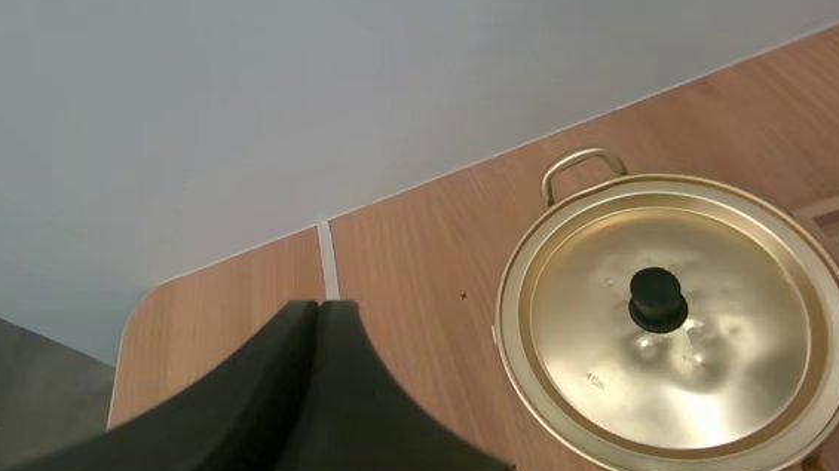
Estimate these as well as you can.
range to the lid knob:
28 centimetres.
